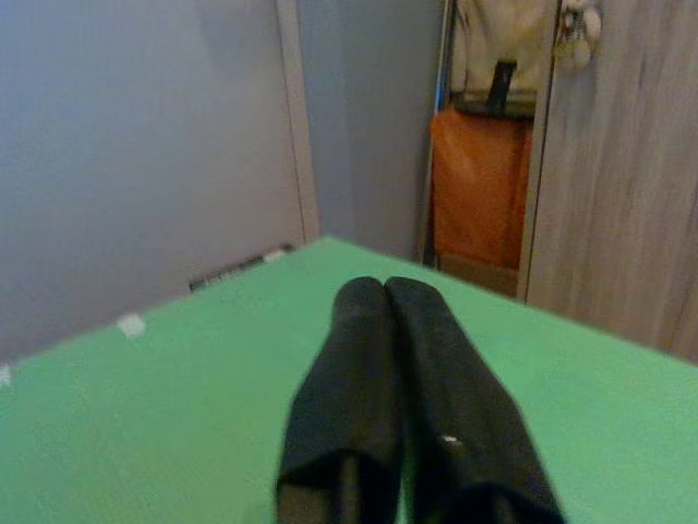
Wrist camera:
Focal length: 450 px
What distance is pixel (155, 174) from the camera at?
roughly 584 millimeters

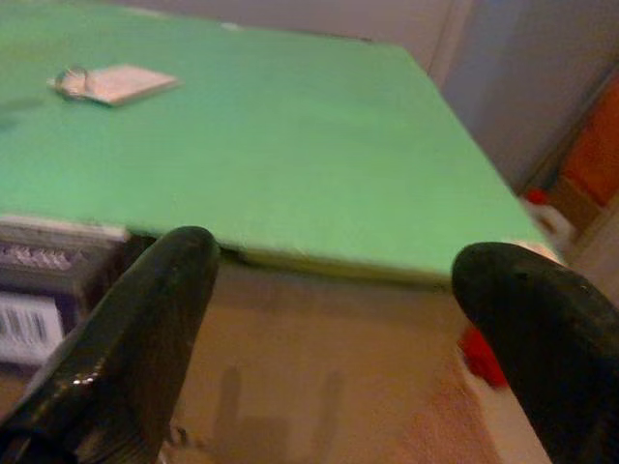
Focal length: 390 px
What distance is pixel (111, 246) from the camera at?
roughly 173 millimeters

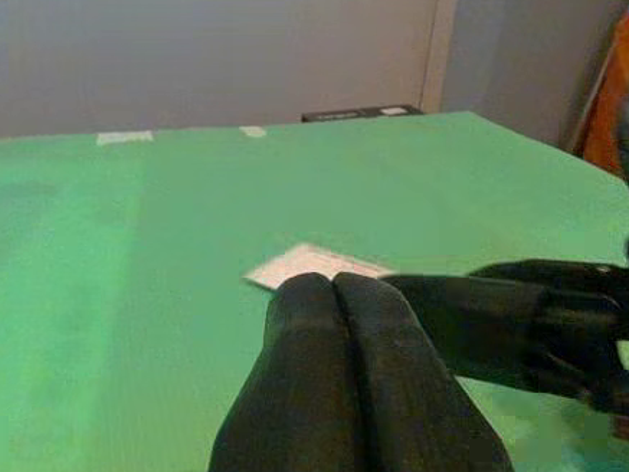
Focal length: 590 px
What distance is pixel (114, 305) from the camera at?
roughly 277 millimeters

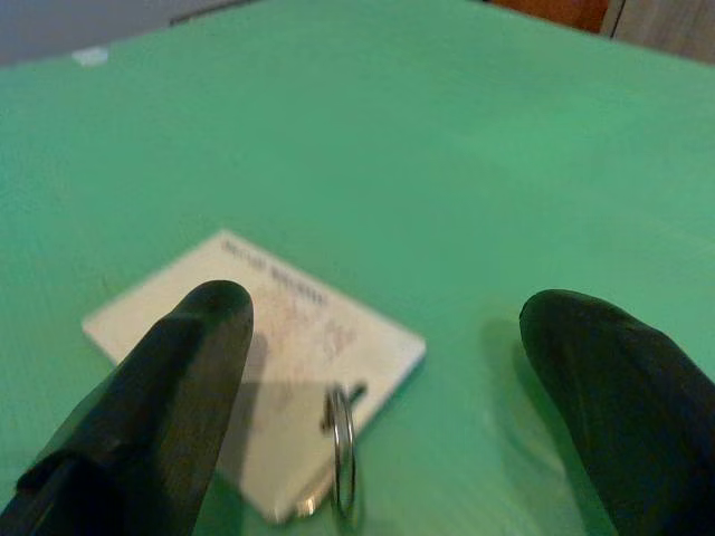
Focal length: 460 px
What distance is pixel (550, 438) from the camera at?
roughly 106 millimeters

